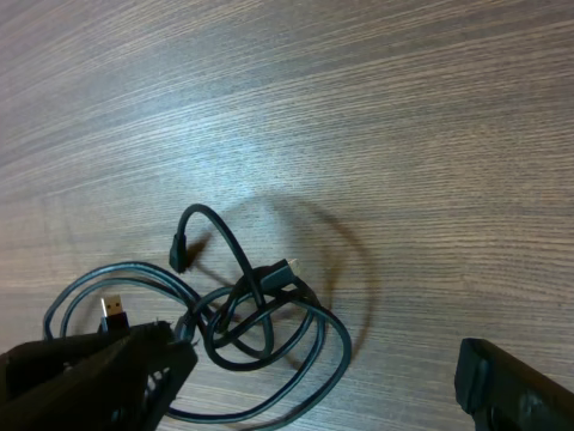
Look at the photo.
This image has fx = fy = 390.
Which object, the surface at 42,205 or the surface at 156,54, has more distance to the camera?
Answer:
I'd go with the surface at 42,205.
Could you estimate how far the surface at 215,139 is from the camera? Measure in inches. No need to be exact.
Answer:
About 12 inches.
From where the camera sits, does the surface at 366,161 lie nearer than the surface at 193,285? True or false?
Answer:
True
camera to the surface at 328,280 distance pls
Measure in inches. No need to be exact.
Answer:
About 11 inches from the camera.
Please report the distance between the lens and the surface at 512,102. Measure in inches. No need to be exact.
Answer:
About 8 inches from the camera.
Measure how far the surface at 366,161 and the surface at 215,139 are from each other. Measure in inches. No need to be exact.
Answer:
They're about 5 inches apart.
